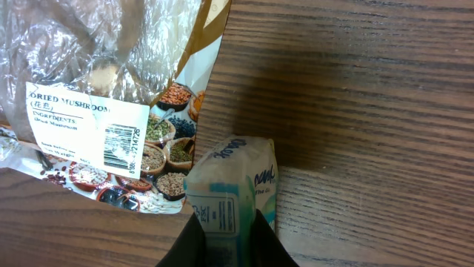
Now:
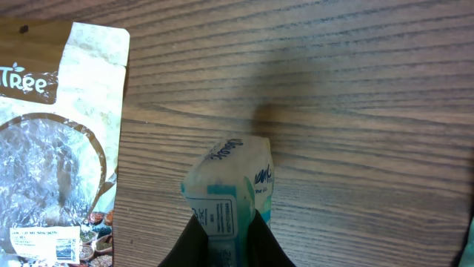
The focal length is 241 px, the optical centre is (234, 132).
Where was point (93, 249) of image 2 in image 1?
[165, 157]
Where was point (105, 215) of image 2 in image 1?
[192, 97]
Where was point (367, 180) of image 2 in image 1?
out of view
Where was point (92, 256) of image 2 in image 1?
[162, 170]
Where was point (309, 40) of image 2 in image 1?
out of view
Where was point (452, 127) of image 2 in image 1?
out of view
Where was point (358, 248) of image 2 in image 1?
out of view
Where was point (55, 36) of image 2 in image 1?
out of view
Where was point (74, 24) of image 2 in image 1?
out of view
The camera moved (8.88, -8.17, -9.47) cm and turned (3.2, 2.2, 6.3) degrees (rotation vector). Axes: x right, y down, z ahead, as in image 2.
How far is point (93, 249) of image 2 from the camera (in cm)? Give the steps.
In image 1: (165, 157)
Lens distortion: small
Without the rotation = (165, 157) rotated by (-3.2, -2.2, -6.3) degrees = (158, 179)
Shift in y = 179 - 249 = -70 px
Pixels from centre = 179 - 132 = 47 px
Depth = (focal length * move down - pixels from centre * move ahead) / shift = (241 * (-8.17) - 47 * (-9.47)) / (-70) = (-1968.97 - (-445.09)) / (-70) = -1523.88 / (-70) = 21.8 cm
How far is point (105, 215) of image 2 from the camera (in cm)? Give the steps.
In image 1: (192, 97)
Lens distortion: small
Without the rotation = (192, 97) rotated by (-3.2, -2.2, -6.3) degrees = (180, 116)
Shift in y = 116 - 215 = -99 px
Pixels from centre = 116 - 132 = -16 px
Depth = (focal length * move down - pixels from centre * move ahead) / shift = (241 * (-8.17) - (-16) * (-9.47)) / (-99) = (-1968.97 - 151.52) / (-99) = -2120.49 / (-99) = 21.4 cm
